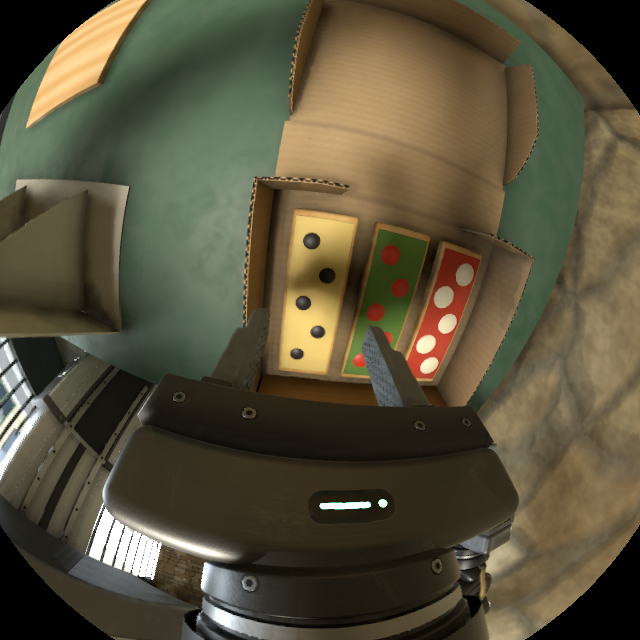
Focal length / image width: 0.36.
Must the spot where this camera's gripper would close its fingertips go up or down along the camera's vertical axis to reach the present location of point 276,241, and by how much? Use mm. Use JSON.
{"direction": "up", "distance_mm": 78}

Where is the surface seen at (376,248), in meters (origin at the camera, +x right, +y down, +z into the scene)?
(0.050, -0.063, 0.191)

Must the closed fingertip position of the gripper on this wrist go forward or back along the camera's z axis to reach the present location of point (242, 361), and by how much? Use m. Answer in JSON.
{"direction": "back", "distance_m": 0.060}

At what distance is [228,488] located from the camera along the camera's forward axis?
35 mm

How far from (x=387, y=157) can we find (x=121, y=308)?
35.0cm

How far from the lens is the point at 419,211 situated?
0.187 meters

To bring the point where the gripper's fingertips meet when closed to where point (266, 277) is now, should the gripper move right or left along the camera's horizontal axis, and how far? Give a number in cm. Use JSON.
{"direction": "left", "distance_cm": 5.0}

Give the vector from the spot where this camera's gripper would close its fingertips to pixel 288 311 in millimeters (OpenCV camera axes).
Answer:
(-29, -15, 63)

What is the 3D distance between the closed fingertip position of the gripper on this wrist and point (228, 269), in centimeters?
11.9

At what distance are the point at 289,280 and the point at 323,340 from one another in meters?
0.071

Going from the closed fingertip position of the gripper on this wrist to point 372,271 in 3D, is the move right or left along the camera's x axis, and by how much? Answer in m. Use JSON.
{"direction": "right", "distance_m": 0.049}

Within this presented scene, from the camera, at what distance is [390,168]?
0.168 meters

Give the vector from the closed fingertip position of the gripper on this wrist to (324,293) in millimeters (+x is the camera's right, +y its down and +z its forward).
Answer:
(5, -31, 57)

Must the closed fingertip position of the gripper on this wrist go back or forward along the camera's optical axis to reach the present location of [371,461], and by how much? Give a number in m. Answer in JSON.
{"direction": "back", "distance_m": 0.102}

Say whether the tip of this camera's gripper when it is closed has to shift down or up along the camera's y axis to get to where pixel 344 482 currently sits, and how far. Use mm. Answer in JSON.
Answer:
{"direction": "down", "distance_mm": 29}

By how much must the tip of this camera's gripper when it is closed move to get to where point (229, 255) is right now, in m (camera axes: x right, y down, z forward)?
(-0.086, -0.069, 0.051)

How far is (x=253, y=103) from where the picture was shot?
136 mm

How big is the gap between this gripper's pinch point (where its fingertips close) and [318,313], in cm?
6.7

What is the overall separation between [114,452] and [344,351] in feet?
1.523

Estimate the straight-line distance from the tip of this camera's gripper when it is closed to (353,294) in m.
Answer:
0.085
